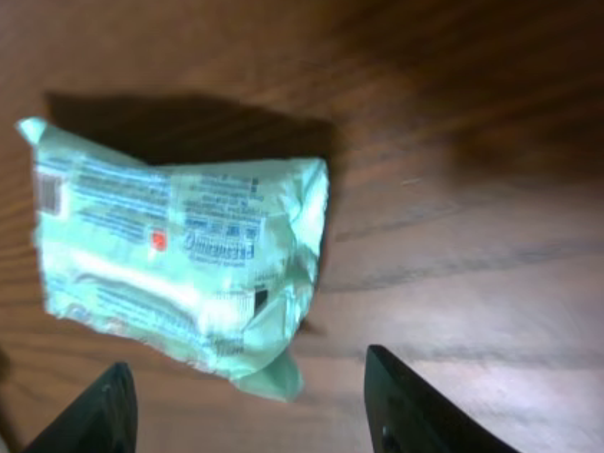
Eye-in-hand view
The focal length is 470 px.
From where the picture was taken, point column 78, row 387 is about 0.23 m away.
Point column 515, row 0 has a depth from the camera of 0.11 m.
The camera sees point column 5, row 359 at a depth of 0.26 m.
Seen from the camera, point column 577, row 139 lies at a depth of 0.11 m.
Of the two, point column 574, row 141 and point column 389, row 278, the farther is point column 389, row 278.
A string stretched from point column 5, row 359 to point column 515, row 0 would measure 0.30 m.
